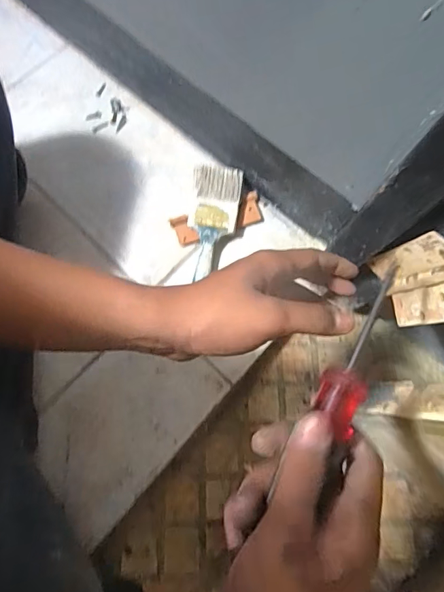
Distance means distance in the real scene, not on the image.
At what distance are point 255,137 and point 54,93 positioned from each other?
1.148 feet

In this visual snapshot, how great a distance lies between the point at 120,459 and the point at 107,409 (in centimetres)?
5.4

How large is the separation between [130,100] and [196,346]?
17.92 inches

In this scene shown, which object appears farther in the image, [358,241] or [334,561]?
[358,241]

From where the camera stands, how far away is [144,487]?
20.22 inches

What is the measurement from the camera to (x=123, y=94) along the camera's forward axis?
0.60 meters

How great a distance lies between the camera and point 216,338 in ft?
0.99

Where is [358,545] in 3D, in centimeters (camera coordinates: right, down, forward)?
(7.0, 12.2, 25.6)

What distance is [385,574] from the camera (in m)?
0.53

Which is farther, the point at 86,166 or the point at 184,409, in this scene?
the point at 86,166

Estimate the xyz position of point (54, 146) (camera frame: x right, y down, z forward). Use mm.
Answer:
(-249, -223, 586)

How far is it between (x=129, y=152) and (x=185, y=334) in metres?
0.38

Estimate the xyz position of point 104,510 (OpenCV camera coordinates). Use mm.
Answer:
(-124, 211, 502)

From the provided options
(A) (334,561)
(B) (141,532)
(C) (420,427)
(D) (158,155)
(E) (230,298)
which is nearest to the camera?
(A) (334,561)

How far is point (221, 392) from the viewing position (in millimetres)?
536

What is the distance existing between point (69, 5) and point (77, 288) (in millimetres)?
468

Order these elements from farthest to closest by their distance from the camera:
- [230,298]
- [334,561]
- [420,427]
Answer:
[420,427]
[230,298]
[334,561]

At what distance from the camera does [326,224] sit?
0.51 metres

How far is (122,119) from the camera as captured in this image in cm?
59.5

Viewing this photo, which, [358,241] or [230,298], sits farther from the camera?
[358,241]

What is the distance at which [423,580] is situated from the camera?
0.52 metres

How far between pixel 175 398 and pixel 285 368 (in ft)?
0.47

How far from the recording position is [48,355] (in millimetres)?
534
